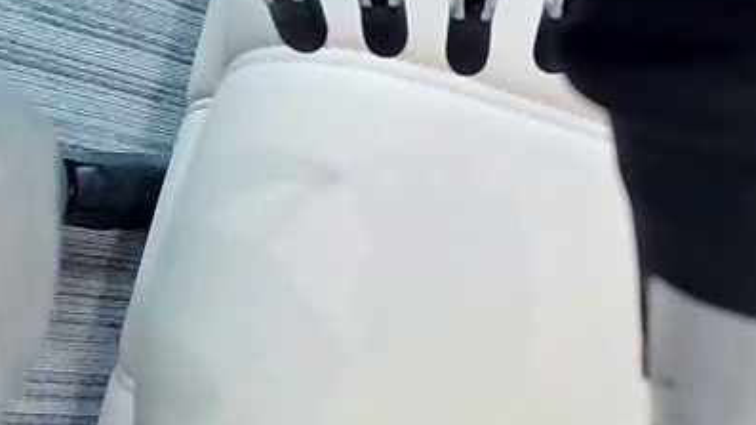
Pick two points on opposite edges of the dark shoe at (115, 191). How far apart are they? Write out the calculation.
Actual size ≈ 6.6 cm
Edges: (115, 153), (115, 227)
Size in pixels = 227 - 153 = 74 px
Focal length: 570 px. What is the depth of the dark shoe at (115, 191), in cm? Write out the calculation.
Distance = focal length · actual size / size in pixels = 570 · 6.6 / 74 = 50.8 cm
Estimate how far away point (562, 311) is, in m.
0.261
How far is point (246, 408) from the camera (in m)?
0.225
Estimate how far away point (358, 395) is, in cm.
22.4
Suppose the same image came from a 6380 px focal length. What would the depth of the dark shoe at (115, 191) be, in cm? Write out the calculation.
Distance = focal length · actual size / size in pixels = 6380 · 6.6 / 74 = 569.0 cm
